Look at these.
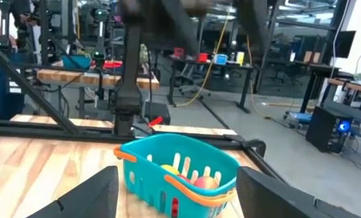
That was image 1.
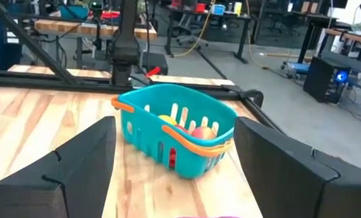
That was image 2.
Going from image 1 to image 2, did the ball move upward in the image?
yes

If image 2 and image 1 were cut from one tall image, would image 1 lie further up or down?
up

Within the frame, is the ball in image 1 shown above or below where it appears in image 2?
below

